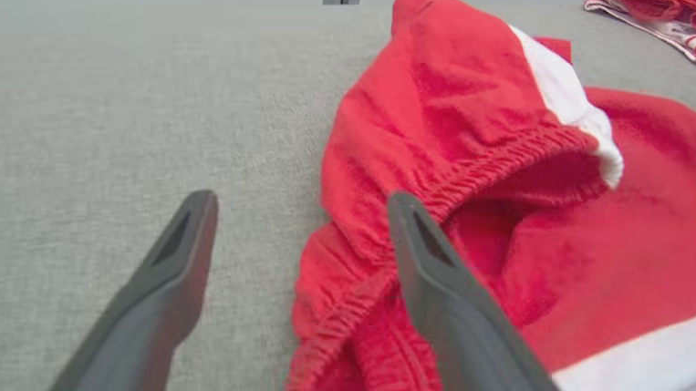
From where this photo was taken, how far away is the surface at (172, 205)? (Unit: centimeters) 20.1 centimeters.
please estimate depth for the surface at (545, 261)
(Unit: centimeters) 17.5 centimeters.
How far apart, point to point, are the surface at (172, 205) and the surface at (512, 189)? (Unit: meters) 0.146 meters.
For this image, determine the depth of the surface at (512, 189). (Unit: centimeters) 18.0 centimeters.
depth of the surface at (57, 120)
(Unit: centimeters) 23.5 centimeters.
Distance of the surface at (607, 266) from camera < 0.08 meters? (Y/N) N.
